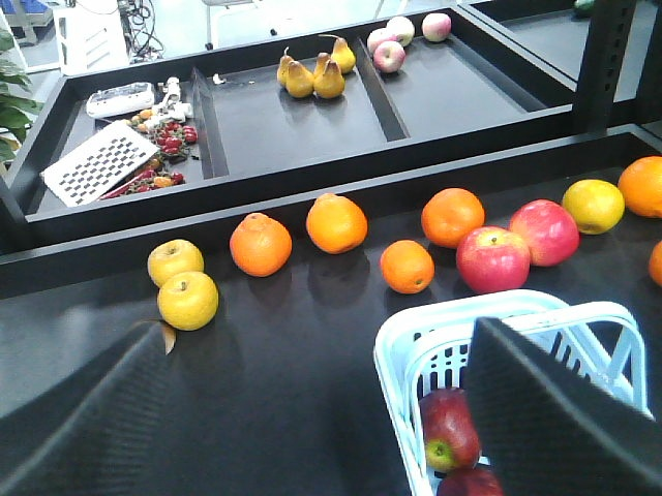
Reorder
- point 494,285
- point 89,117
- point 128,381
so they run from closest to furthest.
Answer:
point 128,381 → point 494,285 → point 89,117

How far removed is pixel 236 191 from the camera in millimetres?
910

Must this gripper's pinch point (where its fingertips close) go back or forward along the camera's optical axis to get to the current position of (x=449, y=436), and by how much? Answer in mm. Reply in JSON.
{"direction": "forward", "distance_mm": 373}

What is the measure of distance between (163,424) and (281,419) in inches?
5.30

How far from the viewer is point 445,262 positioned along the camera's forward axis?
77.0cm

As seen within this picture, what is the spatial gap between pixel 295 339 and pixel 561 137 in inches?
25.30

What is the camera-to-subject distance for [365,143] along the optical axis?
1081 millimetres

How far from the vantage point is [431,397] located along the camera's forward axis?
1.733 ft

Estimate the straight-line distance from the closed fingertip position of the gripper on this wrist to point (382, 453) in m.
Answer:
0.49

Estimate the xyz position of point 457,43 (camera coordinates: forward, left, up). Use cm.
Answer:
(143.4, -38.4, 50.6)

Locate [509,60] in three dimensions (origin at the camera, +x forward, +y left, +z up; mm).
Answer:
(1221, -448, 391)

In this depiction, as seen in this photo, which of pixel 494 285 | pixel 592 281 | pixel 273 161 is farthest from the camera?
pixel 273 161

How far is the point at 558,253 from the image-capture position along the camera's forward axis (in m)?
0.69

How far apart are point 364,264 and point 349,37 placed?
881mm

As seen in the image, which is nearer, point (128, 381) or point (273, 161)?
point (128, 381)

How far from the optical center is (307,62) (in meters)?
1.45

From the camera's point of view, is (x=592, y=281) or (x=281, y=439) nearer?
(x=281, y=439)

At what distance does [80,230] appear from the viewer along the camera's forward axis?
89.3 centimetres

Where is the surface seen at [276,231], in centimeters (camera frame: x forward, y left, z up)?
(76.8, 6.3, -0.9)

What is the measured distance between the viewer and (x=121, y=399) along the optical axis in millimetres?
86

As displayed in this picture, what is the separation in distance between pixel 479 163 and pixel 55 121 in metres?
0.99

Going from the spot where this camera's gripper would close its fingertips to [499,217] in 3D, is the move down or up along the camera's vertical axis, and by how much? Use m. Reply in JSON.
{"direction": "up", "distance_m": 0.044}

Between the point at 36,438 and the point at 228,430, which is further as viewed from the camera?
the point at 228,430

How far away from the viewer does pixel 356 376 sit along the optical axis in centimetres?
63.5

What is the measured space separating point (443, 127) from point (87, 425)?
1086 mm

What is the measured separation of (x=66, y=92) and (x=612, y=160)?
1.28 metres

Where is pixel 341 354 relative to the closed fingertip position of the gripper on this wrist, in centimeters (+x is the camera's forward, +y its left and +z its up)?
(54.3, -2.9, -13.6)
